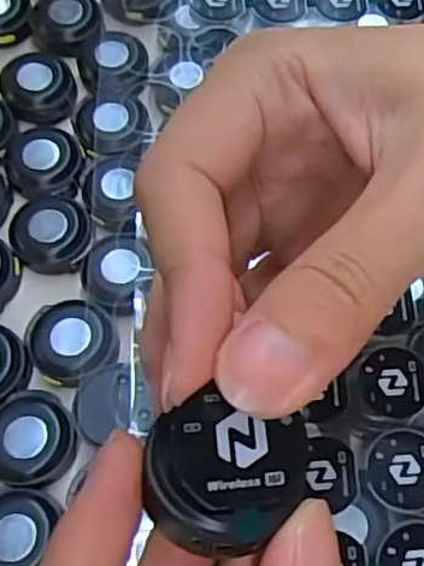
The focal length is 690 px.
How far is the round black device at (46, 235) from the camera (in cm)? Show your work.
Edge pixels: (8, 234), (93, 234)
Physical size ≈ 3.2 cm
Apparent size = 93 − 8 = 85 px
Depth = focal length × physical size ÷ apparent size = 690 × 3.2 ÷ 85 = 26.0 cm
